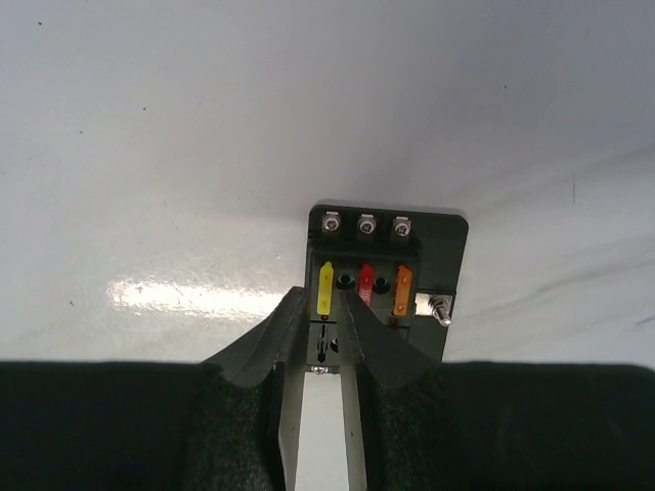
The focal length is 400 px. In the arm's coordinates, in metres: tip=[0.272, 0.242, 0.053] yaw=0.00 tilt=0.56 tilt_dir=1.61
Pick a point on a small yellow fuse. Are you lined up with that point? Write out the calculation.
Small yellow fuse: pixel (325, 273)
Spot straight below the gripper: (318, 272)
Error right in the image ~ 0.003 m
Error up in the image ~ 0.000 m
Image right, in the arm's axes = (cos(yaw), sin(yaw)) = (cos(0.00), sin(0.00)) = (1.000, 0.000)
Image up, in the arm's axes = (-sin(yaw), cos(yaw)) = (0.000, 1.000)
Move = error right * image right + error up * image up = 0.003 * (1.000, 0.000) + 0.000 * (0.000, 1.000) = (0.003, 0.000) m
Target = tip + move = (0.272, 0.242) + (0.003, 0.000) = (0.275, 0.242) m
Length of the move = sqrt(0.003**2 + 0.000**2) = 0.003 m
Lined up (within 0.02 m)? 0.003 < 0.02, so yes
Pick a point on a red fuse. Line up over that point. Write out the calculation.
Red fuse: pixel (364, 286)
Spot straight below the gripper: (318, 272)
Error right in the image ~ 0.020 m
Error up in the image ~ -0.004 m
Image right, in the arm's axes = (cos(yaw), sin(yaw)) = (cos(0.00), sin(0.00)) = (1.000, 0.000)
Image up, in the arm's axes = (-sin(yaw), cos(yaw)) = (0.000, 1.000)
Move = error right * image right + error up * image up = 0.020 * (1.000, 0.000) + (-0.004) * (0.000, 1.000) = (0.020, -0.004) m
Target = tip + move = (0.272, 0.242) + (0.020, -0.004) = (0.292, 0.238) m
Length of the move = sqrt(0.020**2 + (-0.004)**2) = 0.02040 m
Lined up before the move (within 0.02 m)? 0.02040 >= 0.02, so no
